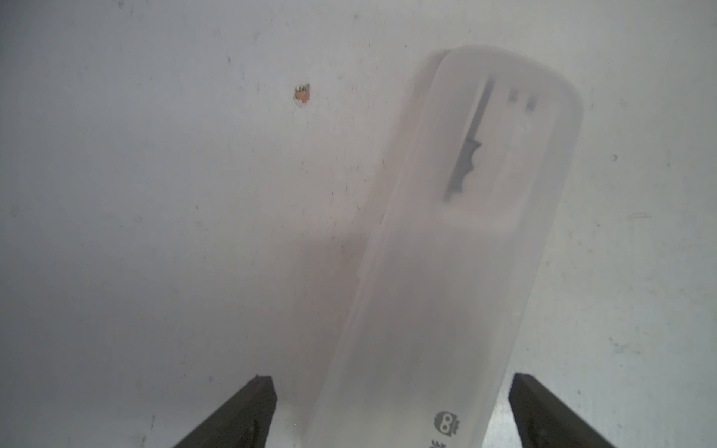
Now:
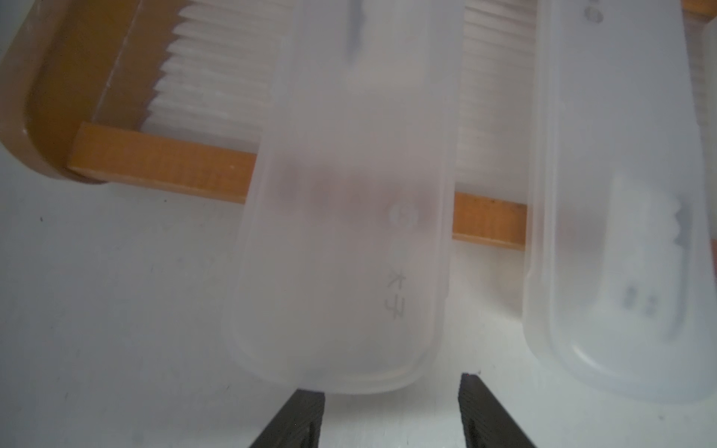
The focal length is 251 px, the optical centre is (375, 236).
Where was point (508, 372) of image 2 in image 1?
out of view
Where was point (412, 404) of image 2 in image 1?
out of view
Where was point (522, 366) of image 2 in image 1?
out of view
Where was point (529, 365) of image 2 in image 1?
out of view
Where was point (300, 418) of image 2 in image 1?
on the gripper
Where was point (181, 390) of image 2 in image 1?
out of view
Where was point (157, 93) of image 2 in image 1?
out of view
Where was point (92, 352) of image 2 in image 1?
out of view
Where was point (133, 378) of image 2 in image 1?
out of view
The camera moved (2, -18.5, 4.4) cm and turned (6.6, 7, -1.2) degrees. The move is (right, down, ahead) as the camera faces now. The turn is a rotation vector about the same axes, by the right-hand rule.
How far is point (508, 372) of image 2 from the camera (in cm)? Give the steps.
Match in image 1: out of view, so can't triangulate
Estimated depth ≈ 12.7 cm
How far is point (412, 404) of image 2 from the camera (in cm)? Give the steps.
Match in image 1: out of view, so can't triangulate
Estimated depth ≈ 11.9 cm
